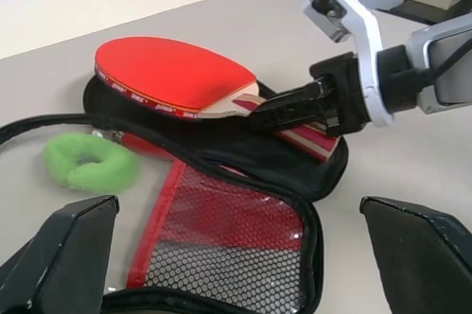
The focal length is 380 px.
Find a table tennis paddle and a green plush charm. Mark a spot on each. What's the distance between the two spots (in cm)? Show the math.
Table tennis paddle: pixel (226, 94), depth ≈ 35.9 cm
Green plush charm: pixel (81, 161), depth ≈ 29.3 cm
Gap in the image plane ≈ 13.4 cm
Depth gap = 35.9 - 29.3 = 6.6 cm
Total distance = √(gap in the image plane² + depth gap²) = √(13.4² + 6.6²) = 14.9 cm
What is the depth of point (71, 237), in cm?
7.1
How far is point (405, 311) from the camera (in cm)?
8.2
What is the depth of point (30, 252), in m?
0.066
